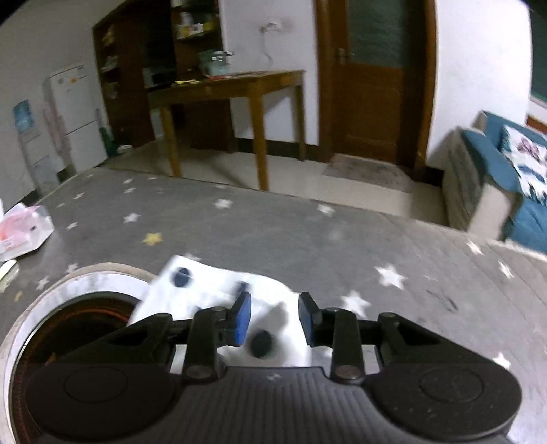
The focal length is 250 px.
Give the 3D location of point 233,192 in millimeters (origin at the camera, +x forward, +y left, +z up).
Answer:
(362, 57, 64)

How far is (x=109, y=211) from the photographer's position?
14.32 inches

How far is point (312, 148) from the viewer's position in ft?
6.59

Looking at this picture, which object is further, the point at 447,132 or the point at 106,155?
the point at 106,155

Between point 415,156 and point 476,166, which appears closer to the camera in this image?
point 476,166

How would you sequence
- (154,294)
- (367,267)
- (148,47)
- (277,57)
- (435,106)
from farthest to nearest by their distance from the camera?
(148,47) → (277,57) → (435,106) → (367,267) → (154,294)

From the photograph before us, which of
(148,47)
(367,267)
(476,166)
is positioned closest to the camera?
(367,267)

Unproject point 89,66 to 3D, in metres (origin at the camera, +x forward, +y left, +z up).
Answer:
(2.161, 2.454, 2.278)

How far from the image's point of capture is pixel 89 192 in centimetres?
43.9

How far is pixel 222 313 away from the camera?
0.324 ft

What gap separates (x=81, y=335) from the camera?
0.19 m

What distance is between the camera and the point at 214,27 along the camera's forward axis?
1709 millimetres

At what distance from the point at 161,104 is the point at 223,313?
1.75 metres

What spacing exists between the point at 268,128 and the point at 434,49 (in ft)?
4.96

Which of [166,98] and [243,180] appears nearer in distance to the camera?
[166,98]

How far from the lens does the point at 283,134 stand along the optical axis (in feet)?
6.71

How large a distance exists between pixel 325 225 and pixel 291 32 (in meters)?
1.91

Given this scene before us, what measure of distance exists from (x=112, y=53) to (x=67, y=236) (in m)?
3.61

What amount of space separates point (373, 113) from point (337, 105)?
303 millimetres

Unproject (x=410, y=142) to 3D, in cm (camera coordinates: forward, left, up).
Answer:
(176.3, -111.1, 76.7)

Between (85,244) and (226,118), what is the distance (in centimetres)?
217.9

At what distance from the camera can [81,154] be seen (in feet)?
7.85

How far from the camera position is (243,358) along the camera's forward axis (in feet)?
0.46
